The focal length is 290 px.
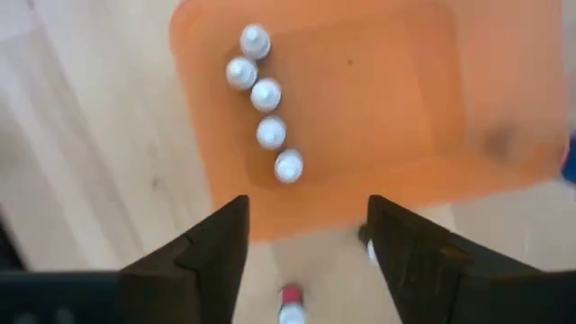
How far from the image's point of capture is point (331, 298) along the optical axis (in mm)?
234

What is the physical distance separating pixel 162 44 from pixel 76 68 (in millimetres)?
63

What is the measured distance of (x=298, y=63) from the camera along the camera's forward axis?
20.2cm

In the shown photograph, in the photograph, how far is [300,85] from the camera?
0.204 metres

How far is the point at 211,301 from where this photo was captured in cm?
6.5

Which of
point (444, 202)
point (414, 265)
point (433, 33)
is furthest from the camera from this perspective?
point (444, 202)

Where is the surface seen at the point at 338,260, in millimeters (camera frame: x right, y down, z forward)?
(40, 77, 228)

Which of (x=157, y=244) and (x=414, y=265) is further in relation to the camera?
(x=157, y=244)

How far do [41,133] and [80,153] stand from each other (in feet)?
0.099

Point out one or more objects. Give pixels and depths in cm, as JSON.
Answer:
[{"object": "red-capped bottle", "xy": [291, 301], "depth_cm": 21.1}]

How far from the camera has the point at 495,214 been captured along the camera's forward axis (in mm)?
223

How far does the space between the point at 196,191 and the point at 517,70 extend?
24.7cm

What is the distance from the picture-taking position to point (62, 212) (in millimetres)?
219

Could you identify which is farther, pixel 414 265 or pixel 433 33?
pixel 433 33

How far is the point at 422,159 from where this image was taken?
214 millimetres

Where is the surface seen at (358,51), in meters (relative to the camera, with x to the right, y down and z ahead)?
(0.049, -0.077, 0.201)

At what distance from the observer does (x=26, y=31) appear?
0.197 meters

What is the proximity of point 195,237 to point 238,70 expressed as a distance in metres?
0.111
